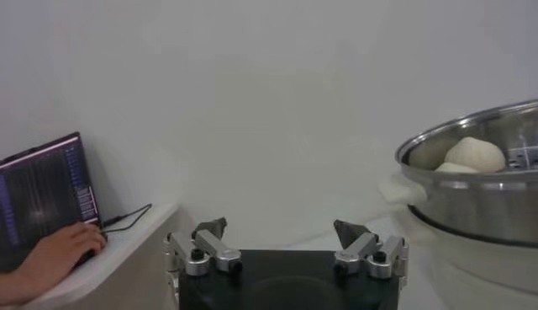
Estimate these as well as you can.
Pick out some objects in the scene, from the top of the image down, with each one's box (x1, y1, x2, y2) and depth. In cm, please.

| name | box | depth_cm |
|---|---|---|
| metal steamer pot | [380, 99, 538, 248] | 26.1 |
| black laptop | [0, 132, 101, 272] | 69.1 |
| white steamed bun | [445, 137, 505, 173] | 41.0 |
| white steamed bun | [435, 163, 478, 174] | 37.2 |

